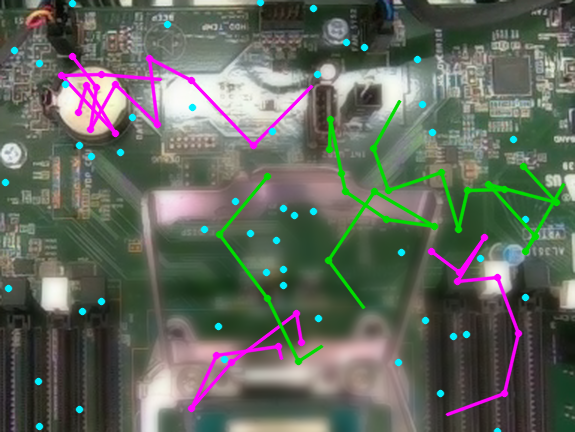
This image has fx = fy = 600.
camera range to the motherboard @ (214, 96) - 17 cm
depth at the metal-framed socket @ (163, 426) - 16 cm
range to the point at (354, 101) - 17 cm
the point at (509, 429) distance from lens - 17 cm
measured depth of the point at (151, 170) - 17 cm
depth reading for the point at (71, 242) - 17 cm
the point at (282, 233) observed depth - 17 cm
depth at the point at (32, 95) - 17 cm
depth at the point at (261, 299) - 17 cm
